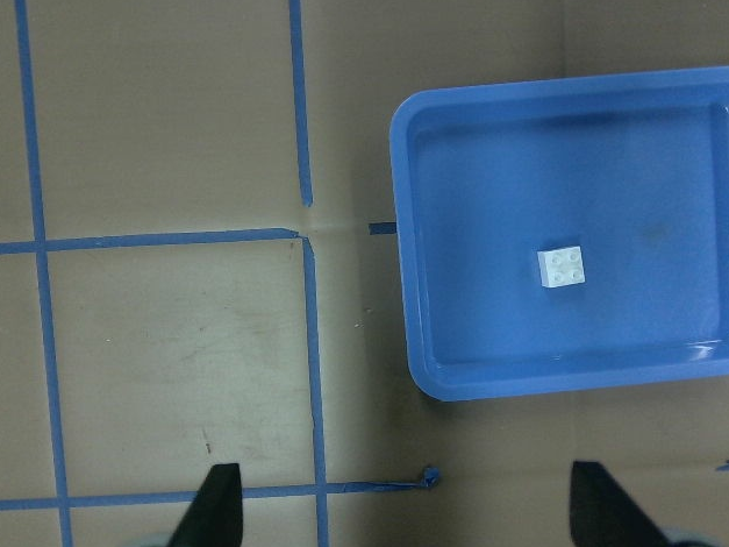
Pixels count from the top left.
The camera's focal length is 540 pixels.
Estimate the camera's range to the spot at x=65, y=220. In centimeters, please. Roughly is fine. 49 centimeters.
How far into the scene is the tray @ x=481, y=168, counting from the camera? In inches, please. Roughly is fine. 19 inches.
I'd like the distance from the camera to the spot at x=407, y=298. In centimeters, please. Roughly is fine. 46 centimeters.
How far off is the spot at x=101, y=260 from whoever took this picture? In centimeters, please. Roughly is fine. 49 centimeters.
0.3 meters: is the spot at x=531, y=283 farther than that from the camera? Yes.
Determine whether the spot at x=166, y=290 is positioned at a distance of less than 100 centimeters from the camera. Yes.
